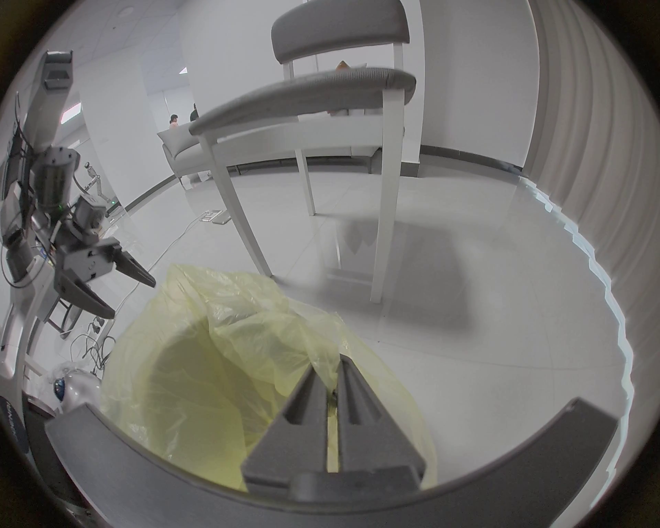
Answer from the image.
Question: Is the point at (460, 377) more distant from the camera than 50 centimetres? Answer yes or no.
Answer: no

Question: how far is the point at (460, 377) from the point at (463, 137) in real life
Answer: ~184.6 centimetres

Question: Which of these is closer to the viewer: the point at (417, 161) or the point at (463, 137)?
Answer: the point at (417, 161)

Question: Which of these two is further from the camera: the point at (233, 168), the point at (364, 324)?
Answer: the point at (233, 168)

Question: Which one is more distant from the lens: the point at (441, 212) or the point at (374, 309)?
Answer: the point at (441, 212)

